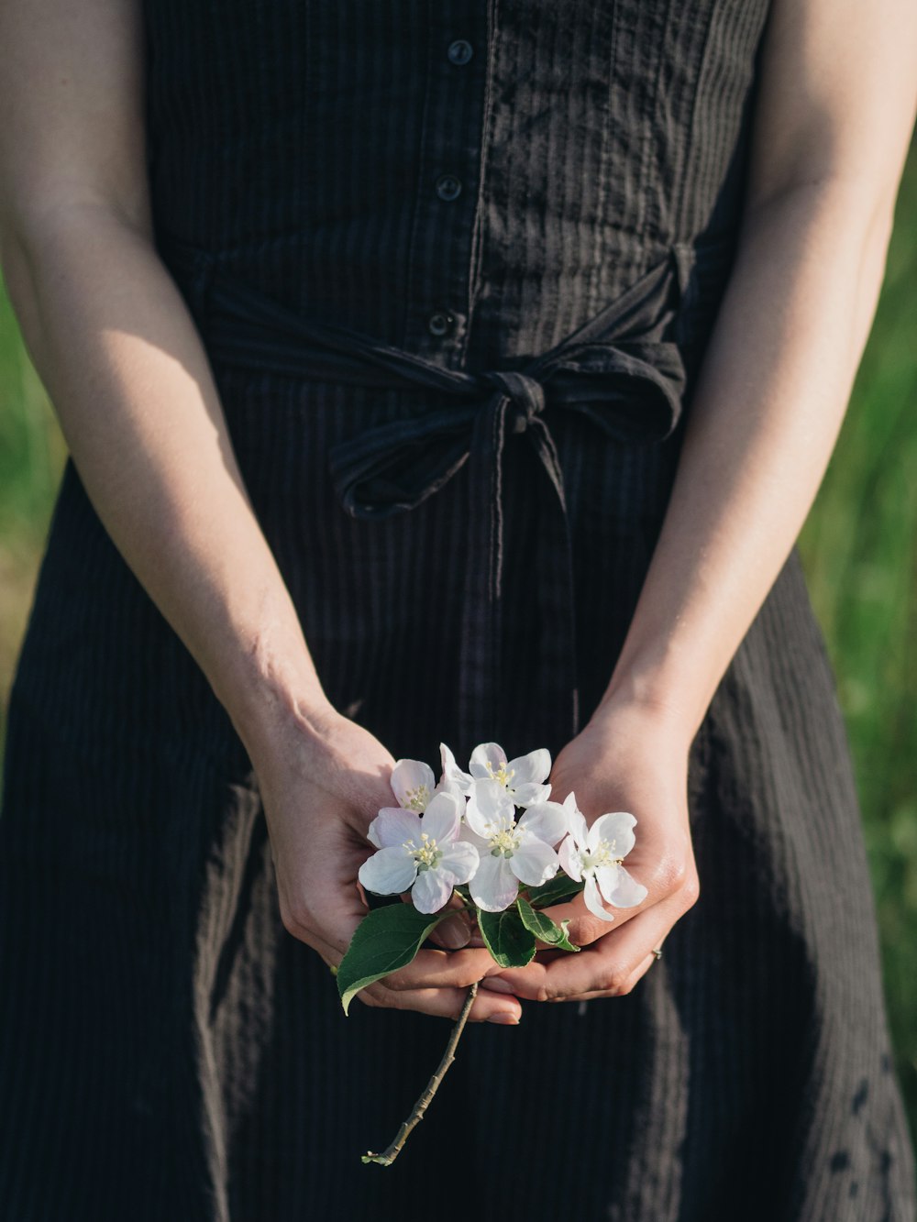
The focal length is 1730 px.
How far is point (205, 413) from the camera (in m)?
0.787
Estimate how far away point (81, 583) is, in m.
0.880
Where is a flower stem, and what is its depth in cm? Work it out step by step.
Position in the image: (428, 1090)
Edge pixels: (384, 1166), (477, 983)
Size in pixels = √((477 − 384)² + (1166 − 983)²) = 205 px
Actual size ≈ 8.2 cm
Depth = focal length × actual size / size in pixels = 1730 × 8.2 / 205 = 69.2 cm
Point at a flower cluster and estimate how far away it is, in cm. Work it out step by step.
Position in the image: (494, 836)
Edge pixels: (372, 824), (629, 851)
Size in pixels = √((629 − 372)² + (851 − 824)²) = 258 px
Actual size ≈ 10.1 cm
Depth = focal length × actual size / size in pixels = 1730 × 10.1 / 258 = 67.7 cm
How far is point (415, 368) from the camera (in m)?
0.803
